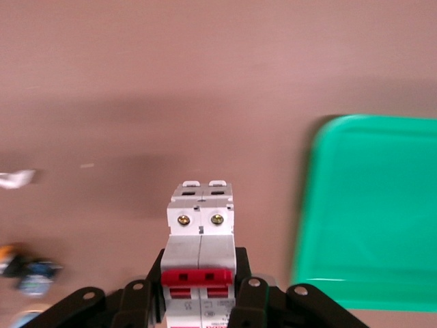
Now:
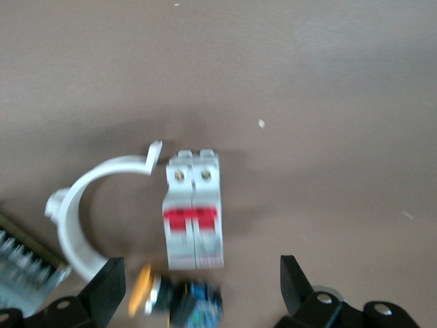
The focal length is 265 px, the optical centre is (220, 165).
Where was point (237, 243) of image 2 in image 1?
[73, 239]
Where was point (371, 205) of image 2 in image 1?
[163, 228]
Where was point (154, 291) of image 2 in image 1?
[5, 261]
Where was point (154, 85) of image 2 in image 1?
[18, 131]
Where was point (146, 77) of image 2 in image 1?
[13, 126]
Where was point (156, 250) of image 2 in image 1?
[17, 235]
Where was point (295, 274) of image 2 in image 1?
on the gripper
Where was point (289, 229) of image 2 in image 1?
[108, 236]
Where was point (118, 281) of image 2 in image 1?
on the gripper
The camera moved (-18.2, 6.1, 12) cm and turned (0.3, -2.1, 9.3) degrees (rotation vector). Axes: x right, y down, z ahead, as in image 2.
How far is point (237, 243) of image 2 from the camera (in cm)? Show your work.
Match in image 1: (73, 239)
Lens distortion: small
With the camera's turn undone = (73, 239) rotated by (-0.3, 2.1, -9.3) degrees = (99, 261)
Disparity in x = 99 - 237 = -138 px
Pixels from centre = 99 - 220 = -121 px
Depth = (focal length * move right - pixels from centre * move ahead) / disparity = (265 * (-18.2) - (-121) * 12) / (-138) = (-4823 - (-1452)) / (-138) = -3371 / (-138) = 24.4 cm
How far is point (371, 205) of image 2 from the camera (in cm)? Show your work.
Match in image 1: (163, 228)
Lens distortion: small
With the camera's turn undone = (163, 228) rotated by (-0.3, 2.1, -9.3) degrees = (184, 237)
Disparity in x = 184 - 371 = -187 px
Pixels from centre = 184 - 220 = -36 px
Depth = (focal length * move right - pixels from centre * move ahead) / disparity = (265 * (-18.2) - (-36) * 12) / (-187) = (-4823 - (-432)) / (-187) = -4391 / (-187) = 23.5 cm
